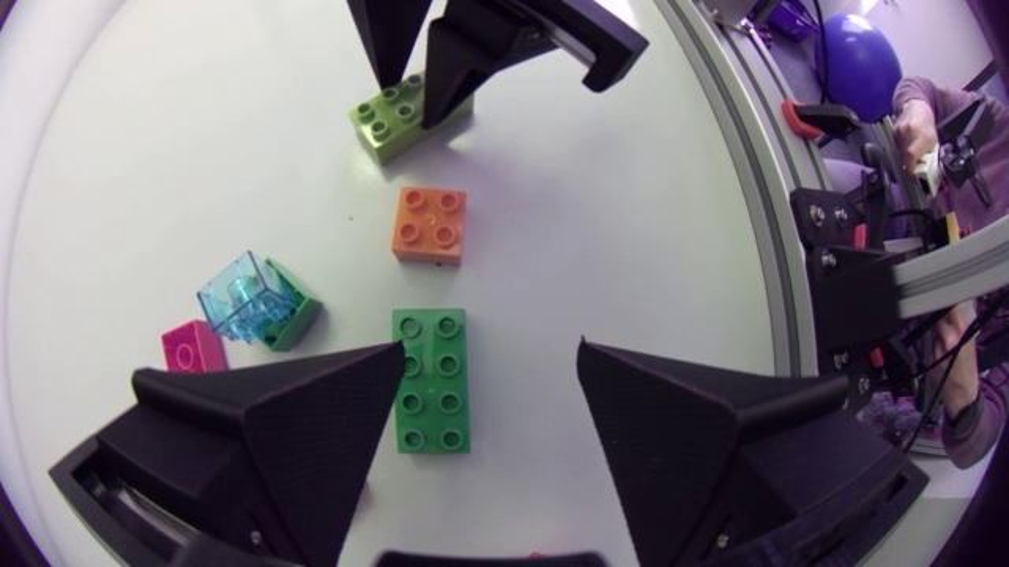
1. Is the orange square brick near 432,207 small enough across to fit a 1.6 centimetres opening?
No.
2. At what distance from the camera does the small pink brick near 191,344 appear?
The depth is 13.4 centimetres.
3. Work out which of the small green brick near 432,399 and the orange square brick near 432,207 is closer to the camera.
The small green brick is closer to the camera.
